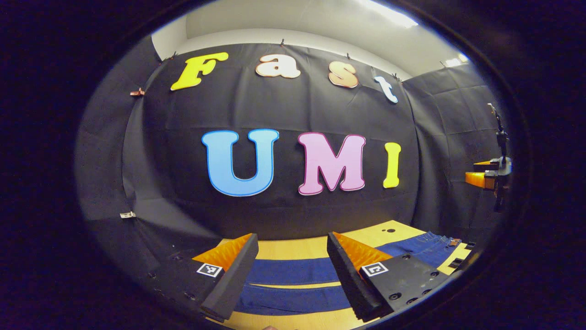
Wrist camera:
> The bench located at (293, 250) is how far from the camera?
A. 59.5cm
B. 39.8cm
A.
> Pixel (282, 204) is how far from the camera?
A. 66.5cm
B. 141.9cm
A.
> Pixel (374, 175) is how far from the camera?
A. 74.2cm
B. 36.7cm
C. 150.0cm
A.
